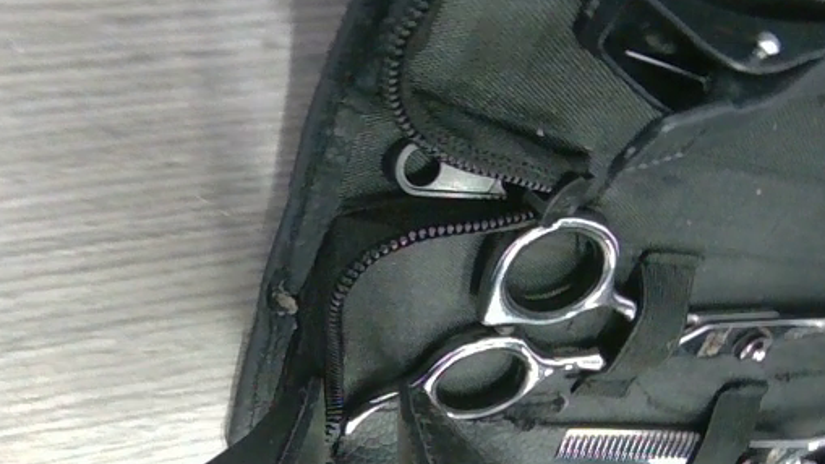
- Need the left-right offset of the black clip wrt the fingertips. I need it in cm. Format: JSON Count right as positive.
- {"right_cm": 6.1}
- Report the distance the black clip lies ahead of the fingertips along the gripper's heading. I need it in cm. Format: JSON
- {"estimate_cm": 2.4}
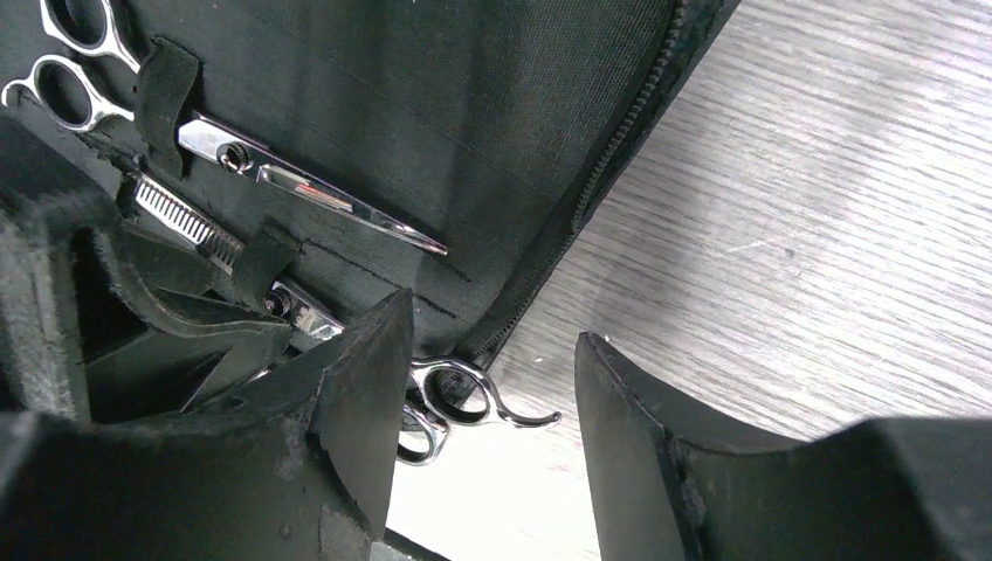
- Need the left-right offset of the scissors located at x=205, y=134 wrt the fingertips. I need it in cm. Format: JSON Positive means right.
- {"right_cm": -8.9}
- Report the distance the scissors located at x=205, y=134 lies ahead of the fingertips along the gripper's heading. I need it in cm. Format: JSON
- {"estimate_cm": 5.2}
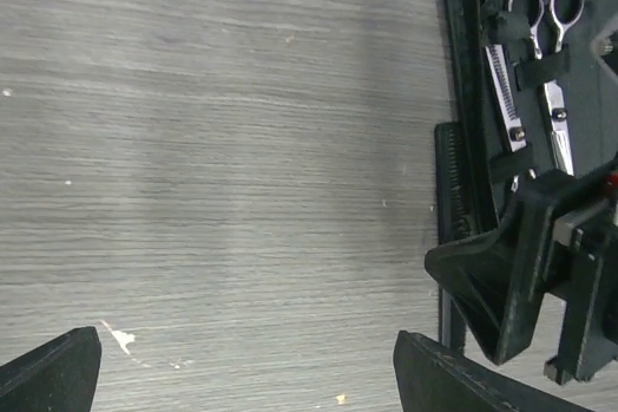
- Need the left-right offset of the scissors located at x=561, y=26 wrt the fingertips. I need it in cm. Format: JSON Count right as positive.
- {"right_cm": 18.9}
- Report the distance the scissors located at x=561, y=26 lies ahead of the fingertips along the gripper's heading. I need it in cm. Format: JSON
- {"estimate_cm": 22.7}
